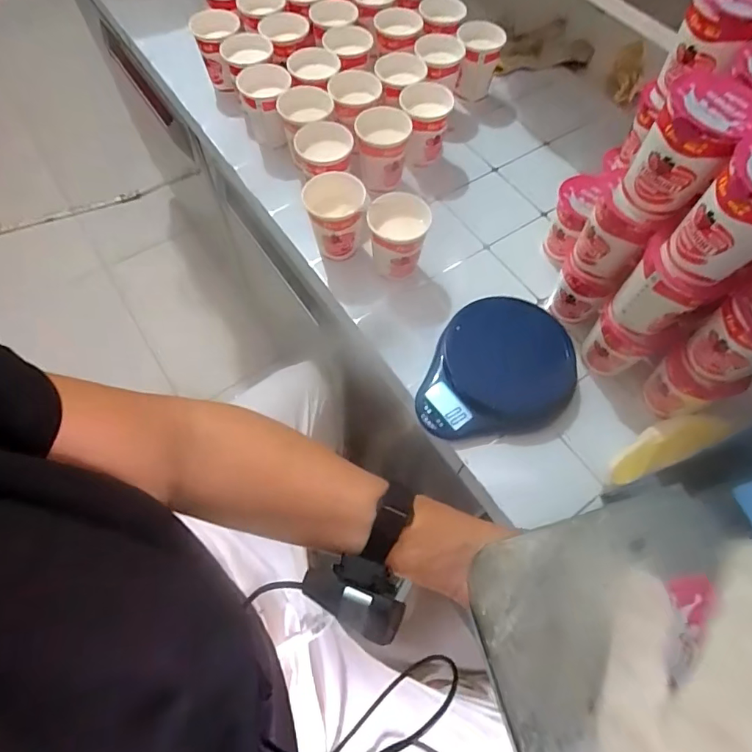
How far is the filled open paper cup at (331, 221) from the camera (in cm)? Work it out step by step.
Endpoints: (334, 171), (334, 261)
True size ≈ 10.5 cm
Size in pixels = 261 − 171 = 90 px
Focal length ≈ 480 px
Depth = focal length × true size ÷ size in pixels = 480 × 10.5 ÷ 90 = 56.0 cm
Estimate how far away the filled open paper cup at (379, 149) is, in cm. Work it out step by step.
Endpoints: (382, 105), (382, 193)
True size ≈ 11.1 cm
Size in pixels = 193 − 105 = 88 px
Depth = focal length × true size ÷ size in pixels = 480 × 11.1 ÷ 88 = 60.5 cm
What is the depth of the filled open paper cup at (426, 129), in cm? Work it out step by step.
Endpoints: (422, 81), (432, 163)
True size ≈ 10.9 cm
Size in pixels = √((432 − 422)² + (163 − 81)²) = 83 px
Depth = focal length × true size ÷ size in pixels = 480 × 10.9 ÷ 83 = 63.0 cm
